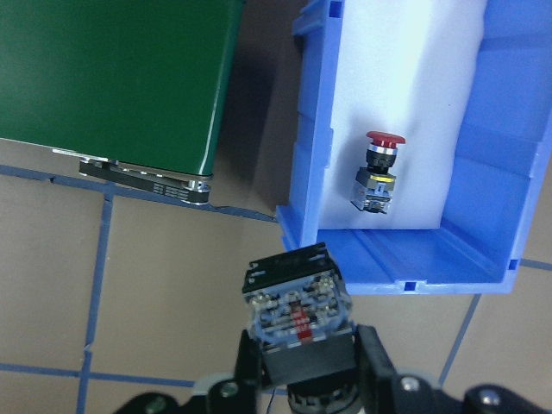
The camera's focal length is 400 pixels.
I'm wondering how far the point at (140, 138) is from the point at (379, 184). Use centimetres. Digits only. 22.6
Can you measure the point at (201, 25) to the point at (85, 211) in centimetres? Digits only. 23.4
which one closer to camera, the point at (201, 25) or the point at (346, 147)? point at (201, 25)
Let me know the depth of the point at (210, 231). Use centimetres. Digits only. 45.4
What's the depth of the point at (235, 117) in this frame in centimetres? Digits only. 41.8
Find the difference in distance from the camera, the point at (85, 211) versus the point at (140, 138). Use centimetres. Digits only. 8.7
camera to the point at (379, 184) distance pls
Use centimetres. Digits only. 39.3
